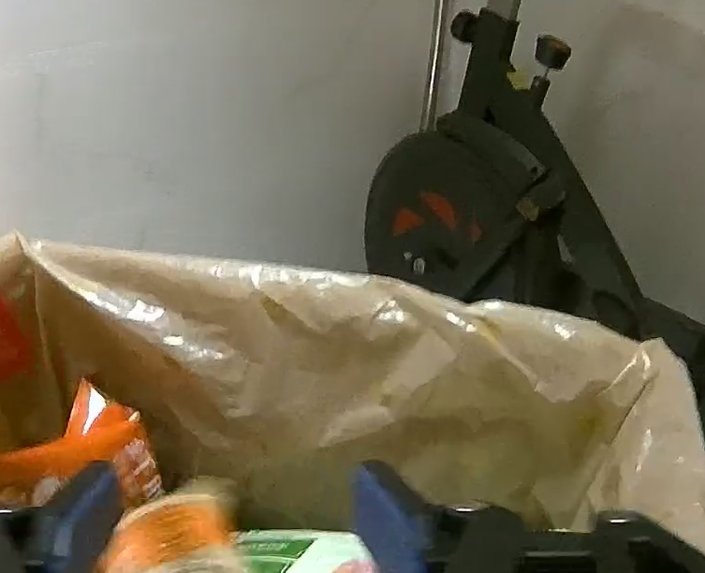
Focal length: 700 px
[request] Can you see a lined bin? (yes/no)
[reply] Yes
